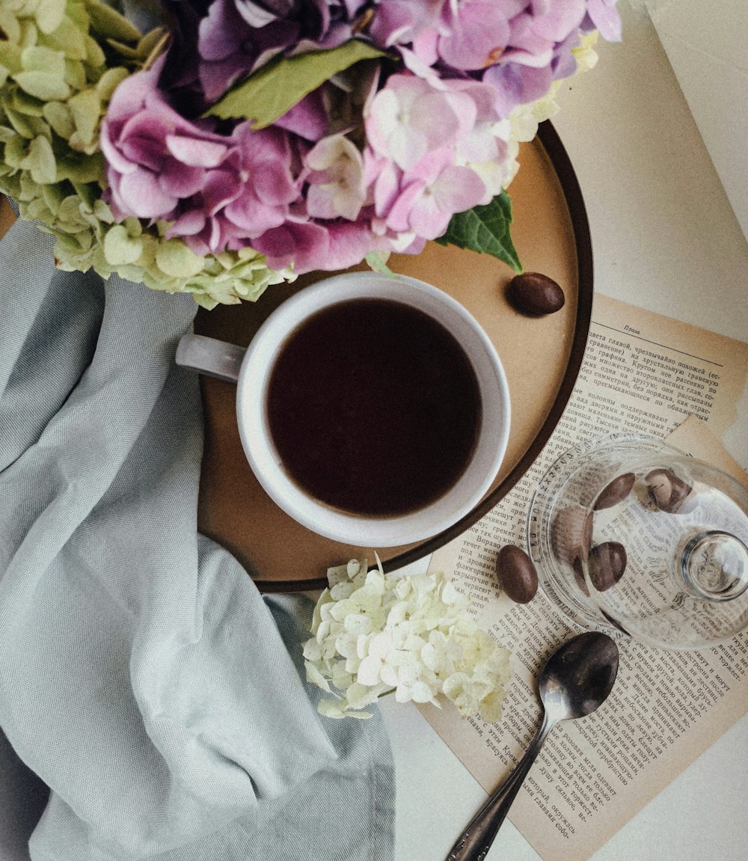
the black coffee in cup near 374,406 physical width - 0.08 m
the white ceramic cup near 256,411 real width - 0.09 m
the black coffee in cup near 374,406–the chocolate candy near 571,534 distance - 0.10 m
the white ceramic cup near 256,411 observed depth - 0.41 m
